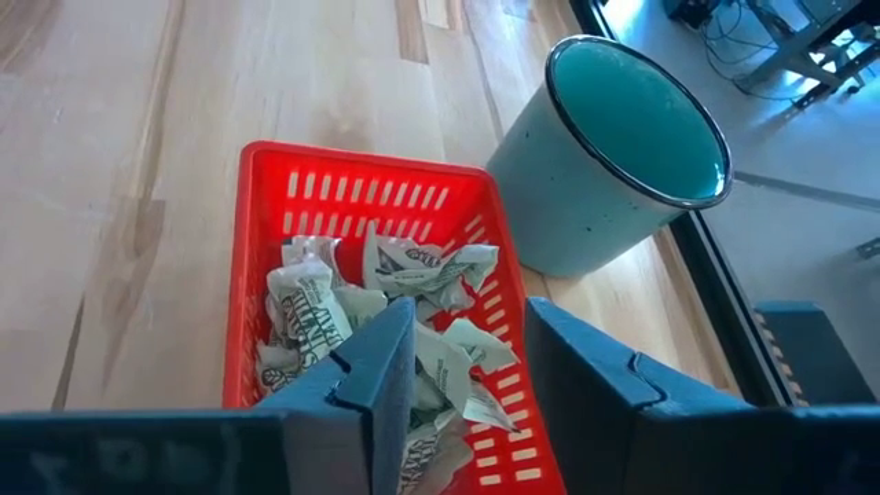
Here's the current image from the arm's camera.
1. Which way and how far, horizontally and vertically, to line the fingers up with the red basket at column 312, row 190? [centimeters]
6.6 centimeters left; 0.9 centimeters up
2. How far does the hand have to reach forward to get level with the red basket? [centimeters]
9.8 centimeters
